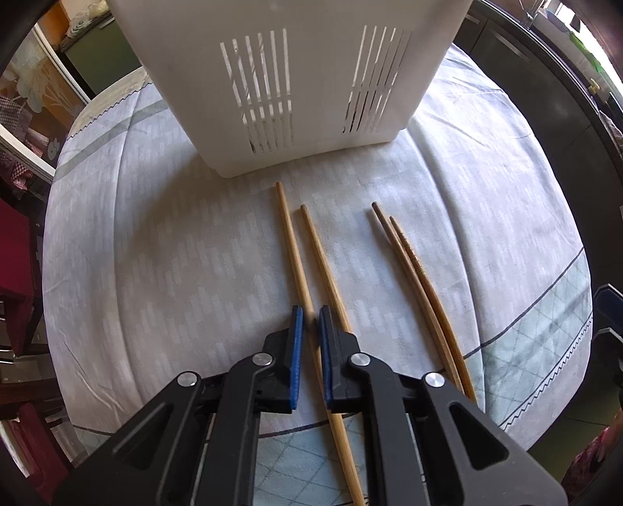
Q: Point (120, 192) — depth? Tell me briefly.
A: Point (120, 192) appears at a camera distance of 14.6 cm.
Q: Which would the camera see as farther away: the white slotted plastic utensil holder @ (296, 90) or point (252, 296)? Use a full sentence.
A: Given the white slotted plastic utensil holder @ (296, 90) and point (252, 296), the farther one from the lens is point (252, 296).
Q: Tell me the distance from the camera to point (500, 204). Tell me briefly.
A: Point (500, 204) lies at roughly 14.7 cm from the camera.
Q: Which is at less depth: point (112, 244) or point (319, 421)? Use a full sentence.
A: Of point (112, 244) and point (319, 421), the shallower in depth is point (319, 421).
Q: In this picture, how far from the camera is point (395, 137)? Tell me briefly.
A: The z-distance from the camera to point (395, 137) is 14.8 cm.
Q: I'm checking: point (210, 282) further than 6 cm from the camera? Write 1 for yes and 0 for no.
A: 1
